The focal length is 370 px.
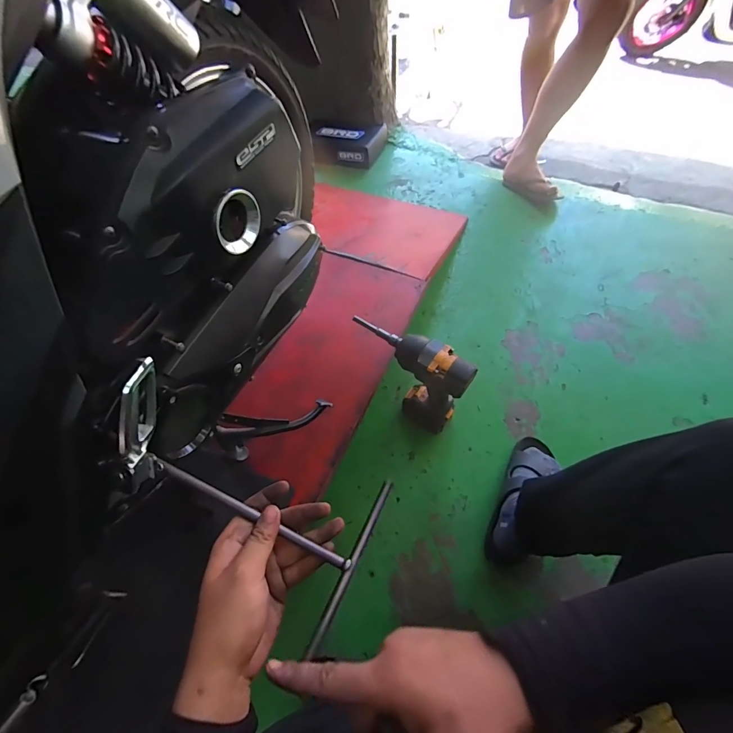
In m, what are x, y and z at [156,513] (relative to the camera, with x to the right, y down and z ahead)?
(-0.411, 0.288, 0.718)

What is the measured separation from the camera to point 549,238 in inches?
48.13

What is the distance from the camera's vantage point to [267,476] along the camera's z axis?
2.362 feet

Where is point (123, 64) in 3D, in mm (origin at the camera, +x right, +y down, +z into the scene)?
(-217, -269, 327)

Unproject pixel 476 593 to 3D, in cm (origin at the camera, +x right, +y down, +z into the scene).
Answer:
(21.7, 44.5, 71.9)

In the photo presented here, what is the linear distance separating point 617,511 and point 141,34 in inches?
31.11

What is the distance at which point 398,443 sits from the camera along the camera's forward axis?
2.928 ft

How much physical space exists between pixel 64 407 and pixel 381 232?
1.002 m

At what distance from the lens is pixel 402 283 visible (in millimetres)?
958

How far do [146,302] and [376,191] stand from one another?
120.9 centimetres

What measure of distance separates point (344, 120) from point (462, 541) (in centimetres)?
161.4

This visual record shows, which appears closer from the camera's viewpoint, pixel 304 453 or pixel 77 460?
pixel 77 460

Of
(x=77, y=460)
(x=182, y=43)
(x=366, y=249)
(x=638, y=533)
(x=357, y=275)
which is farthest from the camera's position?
(x=366, y=249)

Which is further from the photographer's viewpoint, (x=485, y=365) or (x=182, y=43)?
(x=485, y=365)

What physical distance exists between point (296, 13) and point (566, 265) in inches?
39.08

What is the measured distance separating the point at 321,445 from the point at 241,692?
1.604 ft

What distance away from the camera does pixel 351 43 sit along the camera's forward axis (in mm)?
1301

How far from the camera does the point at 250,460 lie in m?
0.741

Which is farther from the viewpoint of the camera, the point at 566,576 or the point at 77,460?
the point at 566,576

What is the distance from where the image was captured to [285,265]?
549 mm

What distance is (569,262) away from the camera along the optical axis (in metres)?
1.181

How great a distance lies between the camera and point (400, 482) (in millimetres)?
847

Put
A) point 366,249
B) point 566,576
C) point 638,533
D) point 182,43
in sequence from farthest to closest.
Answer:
point 366,249 > point 566,576 > point 638,533 > point 182,43
